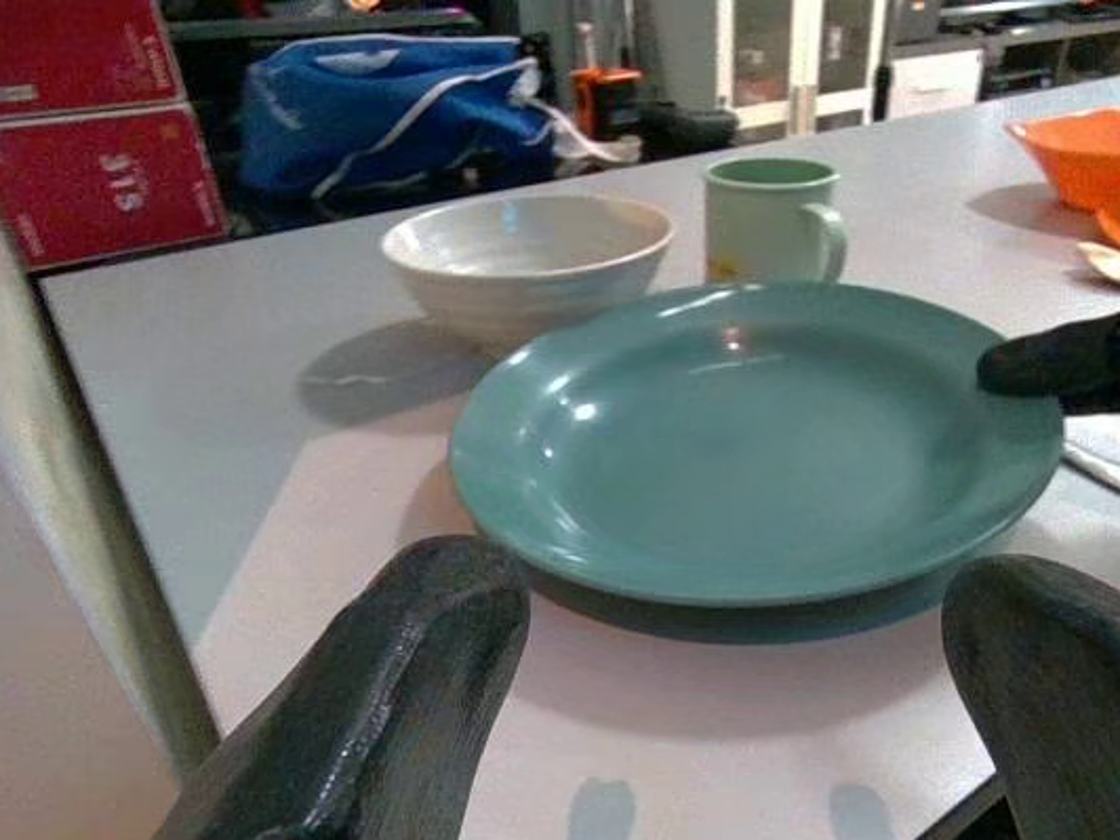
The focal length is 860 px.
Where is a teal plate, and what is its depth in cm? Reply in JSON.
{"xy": [754, 443], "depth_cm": 35.3}
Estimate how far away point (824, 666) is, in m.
0.259
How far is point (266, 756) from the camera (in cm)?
6.0
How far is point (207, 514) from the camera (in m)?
0.341
